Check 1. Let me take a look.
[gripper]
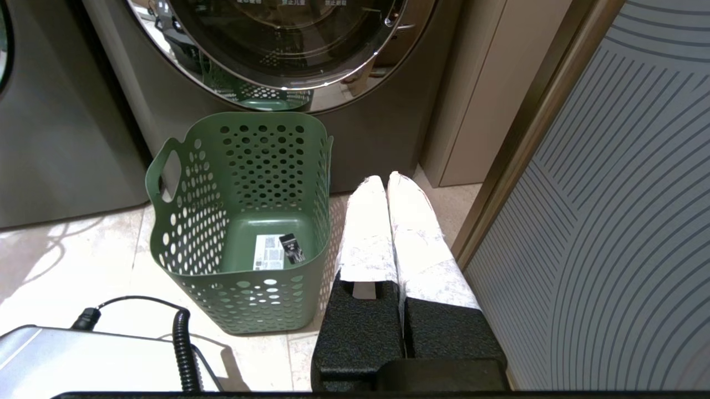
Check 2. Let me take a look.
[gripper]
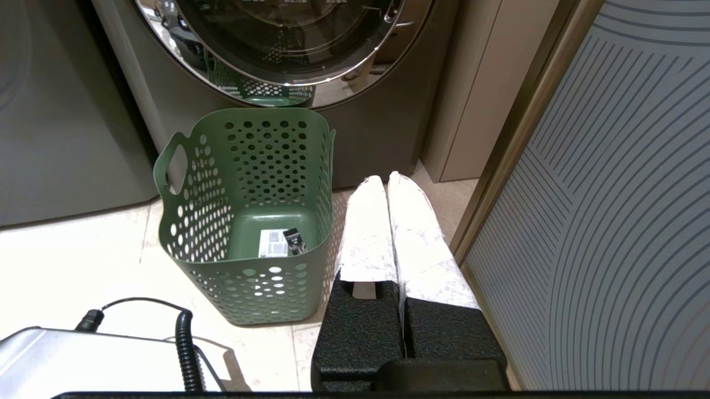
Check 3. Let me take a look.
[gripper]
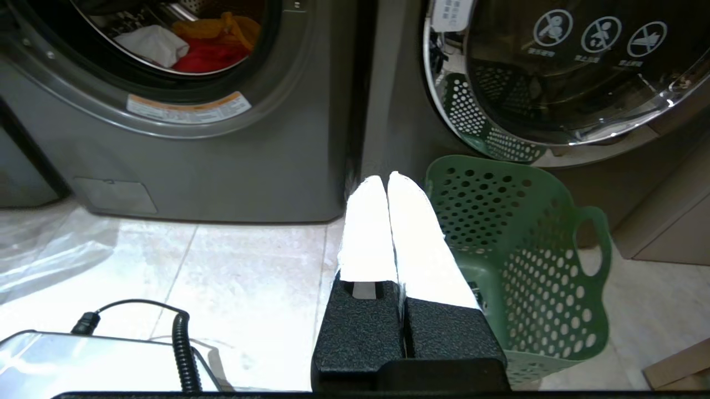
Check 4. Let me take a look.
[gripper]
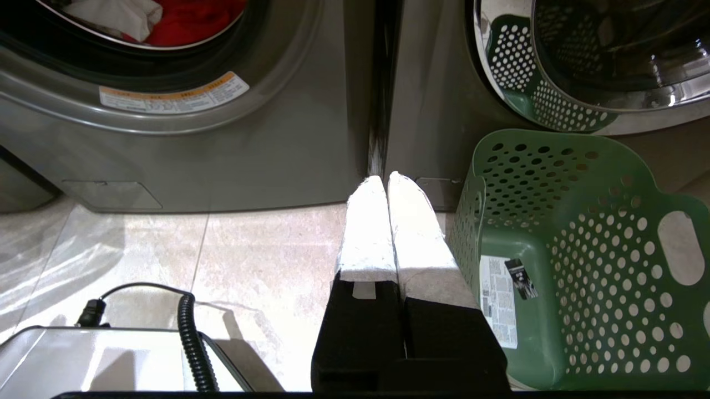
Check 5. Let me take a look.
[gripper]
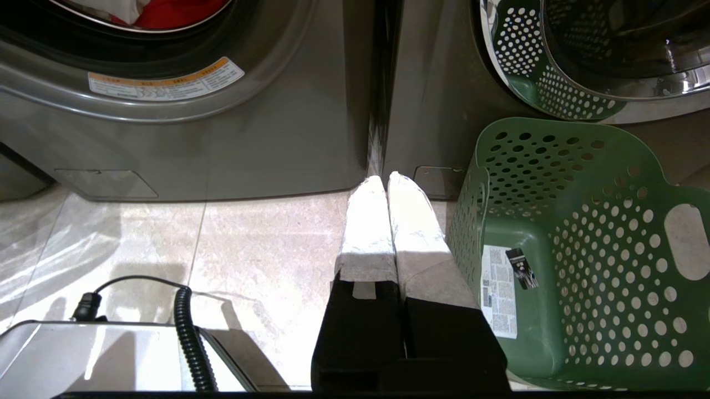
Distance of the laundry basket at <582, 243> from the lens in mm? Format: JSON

{"answer_mm": 653}

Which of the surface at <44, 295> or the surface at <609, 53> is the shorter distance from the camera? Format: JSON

{"answer": "surface at <609, 53>"}

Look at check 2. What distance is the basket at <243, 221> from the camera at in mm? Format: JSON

{"answer_mm": 922}

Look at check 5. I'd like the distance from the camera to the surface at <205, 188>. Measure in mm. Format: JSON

{"answer_mm": 765}

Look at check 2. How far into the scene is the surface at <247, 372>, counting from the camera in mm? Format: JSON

{"answer_mm": 687}

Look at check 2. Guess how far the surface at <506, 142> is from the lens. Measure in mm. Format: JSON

{"answer_mm": 459}

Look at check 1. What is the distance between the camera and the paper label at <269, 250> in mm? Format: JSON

{"answer_mm": 875}

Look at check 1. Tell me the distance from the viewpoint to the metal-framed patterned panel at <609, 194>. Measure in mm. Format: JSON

{"answer_mm": 403}

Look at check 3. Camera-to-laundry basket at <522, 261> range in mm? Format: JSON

{"answer_mm": 770}

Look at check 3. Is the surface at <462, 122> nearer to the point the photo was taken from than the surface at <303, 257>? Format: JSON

{"answer": true}

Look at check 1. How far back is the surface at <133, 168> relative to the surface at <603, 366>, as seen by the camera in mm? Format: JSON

{"answer_mm": 394}

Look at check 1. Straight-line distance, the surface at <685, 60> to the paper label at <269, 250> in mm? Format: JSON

{"answer_mm": 795}

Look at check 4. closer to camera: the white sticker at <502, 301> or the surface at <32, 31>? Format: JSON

{"answer": "surface at <32, 31>"}

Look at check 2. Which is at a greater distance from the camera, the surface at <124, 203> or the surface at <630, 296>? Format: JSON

{"answer": "surface at <124, 203>"}

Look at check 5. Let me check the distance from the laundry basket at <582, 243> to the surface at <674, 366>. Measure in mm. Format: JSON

{"answer_mm": 252}

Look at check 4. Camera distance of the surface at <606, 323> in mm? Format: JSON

{"answer_mm": 568}

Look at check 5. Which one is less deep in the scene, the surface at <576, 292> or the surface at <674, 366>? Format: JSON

{"answer": "surface at <674, 366>"}

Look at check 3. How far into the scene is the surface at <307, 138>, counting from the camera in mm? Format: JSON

{"answer_mm": 733}

